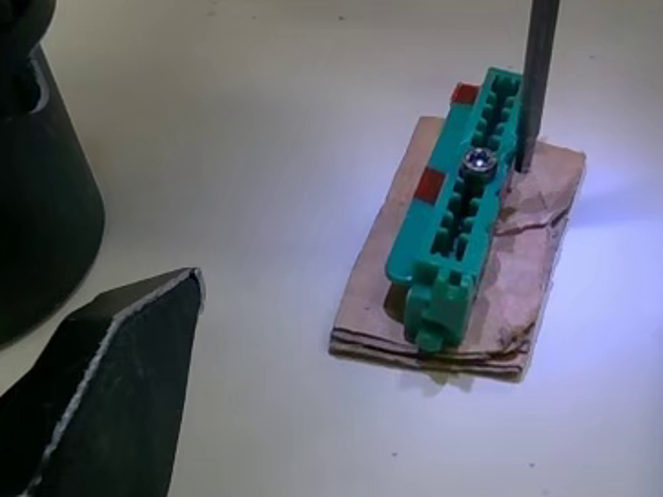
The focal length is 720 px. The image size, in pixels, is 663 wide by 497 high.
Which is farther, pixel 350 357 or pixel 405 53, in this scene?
pixel 405 53

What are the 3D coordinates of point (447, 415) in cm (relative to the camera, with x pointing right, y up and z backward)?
(1.5, -2.2, -9.4)

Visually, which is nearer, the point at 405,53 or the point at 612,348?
the point at 612,348

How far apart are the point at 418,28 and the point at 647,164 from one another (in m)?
0.06

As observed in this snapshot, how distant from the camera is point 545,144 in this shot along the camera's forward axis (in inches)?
4.77

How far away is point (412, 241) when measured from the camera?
3.76 inches

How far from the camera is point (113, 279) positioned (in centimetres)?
11.2

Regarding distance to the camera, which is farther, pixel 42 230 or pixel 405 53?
pixel 405 53

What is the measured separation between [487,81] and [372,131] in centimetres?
2.9

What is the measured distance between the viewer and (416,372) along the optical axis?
9.8cm

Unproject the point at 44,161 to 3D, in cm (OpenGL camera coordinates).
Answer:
(-3.7, 1.1, -9.4)

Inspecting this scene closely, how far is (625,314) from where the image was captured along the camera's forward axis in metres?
0.10

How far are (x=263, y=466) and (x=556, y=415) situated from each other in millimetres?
38

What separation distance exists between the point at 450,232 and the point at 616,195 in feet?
0.13

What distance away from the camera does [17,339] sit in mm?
104

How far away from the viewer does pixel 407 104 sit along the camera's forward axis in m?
0.14

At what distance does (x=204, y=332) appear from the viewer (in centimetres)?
10.5

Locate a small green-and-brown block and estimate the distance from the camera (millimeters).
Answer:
(461,201), 99 millimeters
